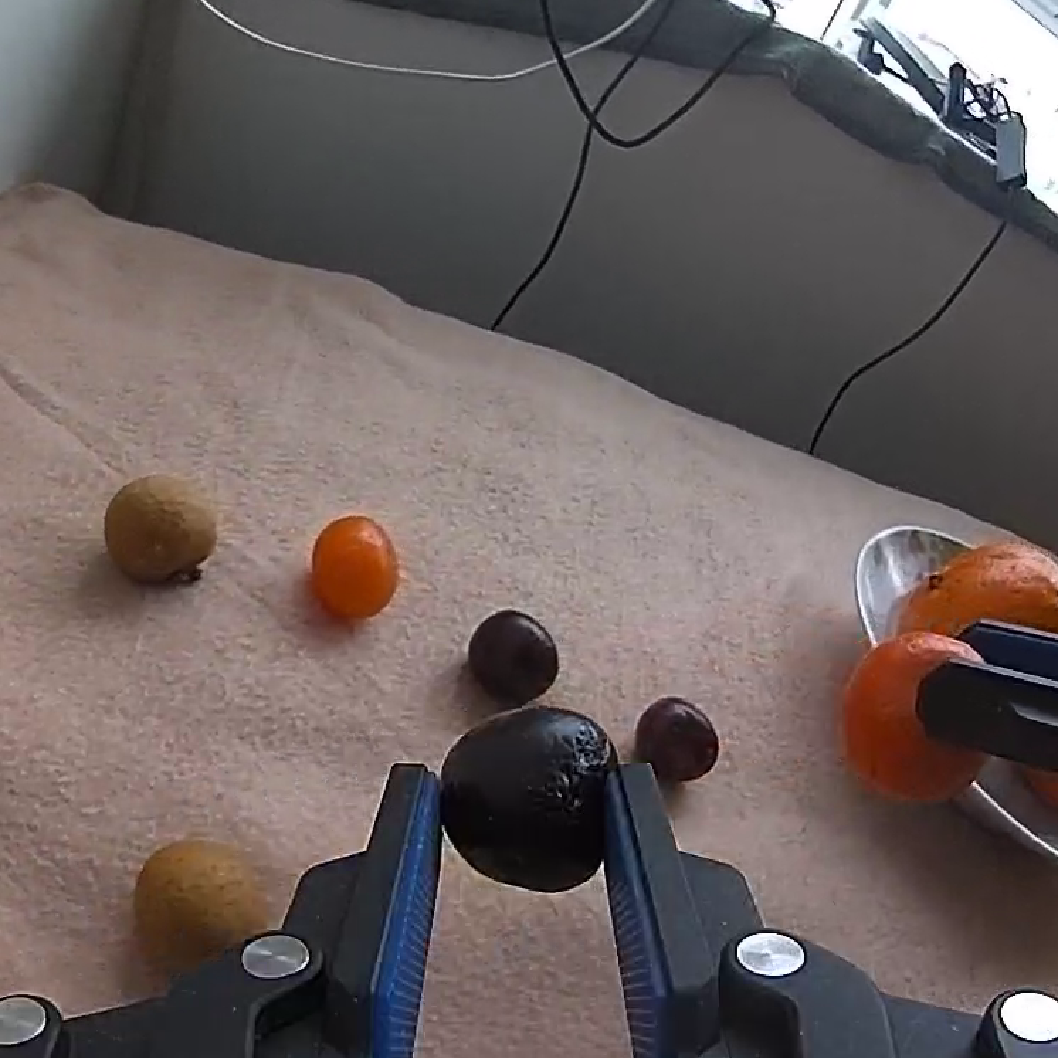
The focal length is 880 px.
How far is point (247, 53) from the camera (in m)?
0.421
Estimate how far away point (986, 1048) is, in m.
0.065
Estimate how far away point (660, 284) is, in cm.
51.8
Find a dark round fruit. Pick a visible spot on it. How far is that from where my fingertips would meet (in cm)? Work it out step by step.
Where the fingertips would meet: at (522, 793), depth ≈ 13.1 cm
Dark round fruit: at (526, 777), depth ≈ 11.8 cm
Forward = object depth − fingertip depth = 11.8 − 13.1 = -1.3 cm
Right of the fingertips ≈ 0.1 cm
Down from the fingertips ≈ -0.6 cm
Distance = √(forward² + right² + down²) = √((-1.3)² + 0.1² + (-0.6)²) = 1.4 cm
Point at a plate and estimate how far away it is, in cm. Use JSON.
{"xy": [897, 560], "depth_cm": 34.3}
